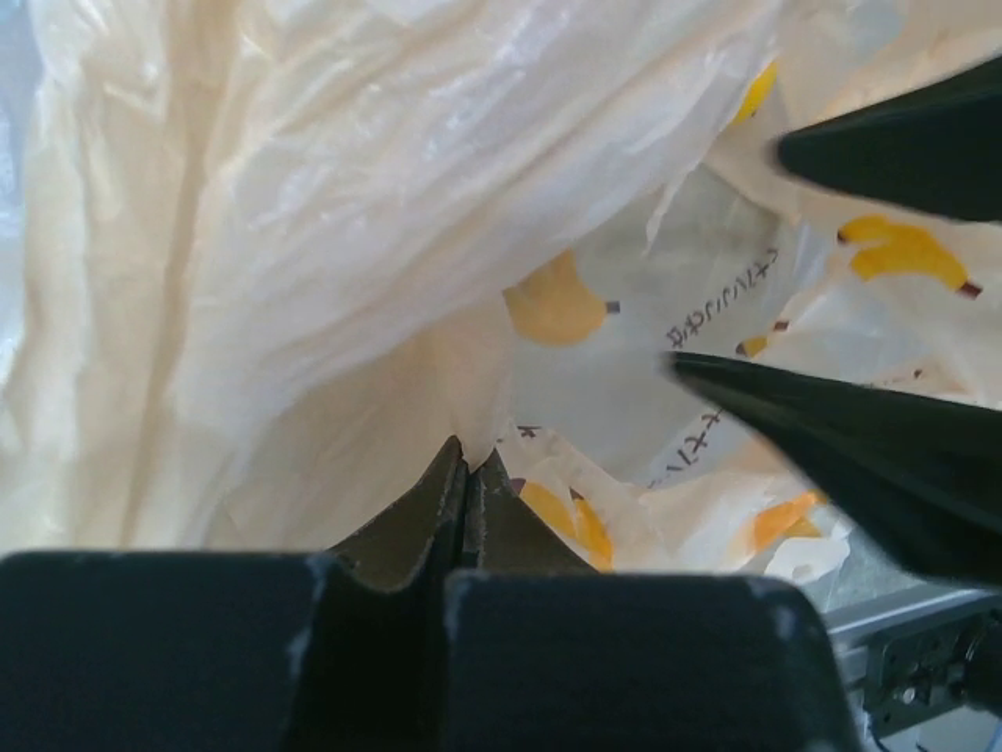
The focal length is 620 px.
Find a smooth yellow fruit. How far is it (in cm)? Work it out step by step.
Pixel: (555, 312)
Endpoints: (517, 331), (586, 287)
Span in the image = sqrt((586 - 517)^2 + (331 - 287)^2) = 82 px
Actual span: about 3.7 cm
Distance = focal length * actual span / span in the image = 620 * 3.7 / 82 = 28.0 cm
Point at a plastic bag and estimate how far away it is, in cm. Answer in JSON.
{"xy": [290, 202], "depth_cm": 21.0}
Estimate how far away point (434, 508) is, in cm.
10.0
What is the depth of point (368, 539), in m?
0.087
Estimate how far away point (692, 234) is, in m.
0.284
